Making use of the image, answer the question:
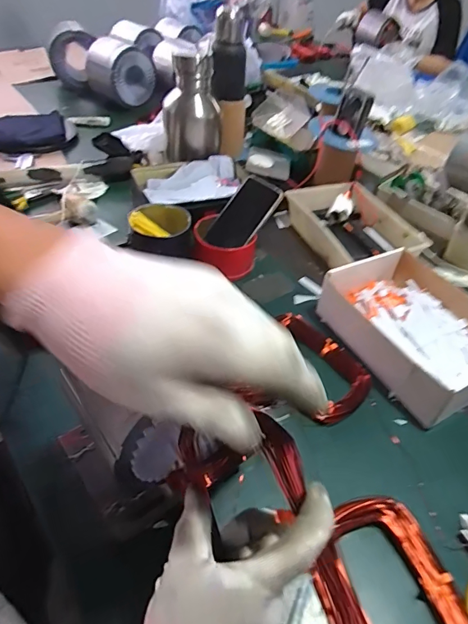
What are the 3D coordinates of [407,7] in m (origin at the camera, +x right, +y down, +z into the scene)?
(0.829, -1.445, 1.829)

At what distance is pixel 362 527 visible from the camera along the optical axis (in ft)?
1.41

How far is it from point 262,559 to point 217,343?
141 millimetres

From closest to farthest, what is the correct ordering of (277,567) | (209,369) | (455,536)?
(209,369), (277,567), (455,536)

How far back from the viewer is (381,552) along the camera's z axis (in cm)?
41.3

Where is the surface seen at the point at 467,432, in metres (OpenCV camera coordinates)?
(0.306, 0.155, 0.513)

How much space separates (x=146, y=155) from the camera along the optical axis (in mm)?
985

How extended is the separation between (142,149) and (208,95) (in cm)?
22.0

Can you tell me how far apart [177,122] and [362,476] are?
0.74 meters

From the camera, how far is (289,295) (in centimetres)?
69.3

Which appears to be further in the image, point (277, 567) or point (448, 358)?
point (448, 358)

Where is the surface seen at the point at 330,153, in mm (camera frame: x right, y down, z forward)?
(209, -337, 848)

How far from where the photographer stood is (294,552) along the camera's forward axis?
24.3cm

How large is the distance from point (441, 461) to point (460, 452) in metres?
0.03

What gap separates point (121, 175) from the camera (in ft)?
2.89

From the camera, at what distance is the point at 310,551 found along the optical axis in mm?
241

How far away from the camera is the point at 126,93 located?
1208 millimetres

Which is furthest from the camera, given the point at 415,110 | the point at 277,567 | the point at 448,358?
the point at 415,110

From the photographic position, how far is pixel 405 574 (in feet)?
1.30

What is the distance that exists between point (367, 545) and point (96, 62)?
128.9cm

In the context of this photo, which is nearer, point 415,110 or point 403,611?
point 403,611

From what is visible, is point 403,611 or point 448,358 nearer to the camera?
point 403,611

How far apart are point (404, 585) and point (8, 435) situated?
0.44 metres
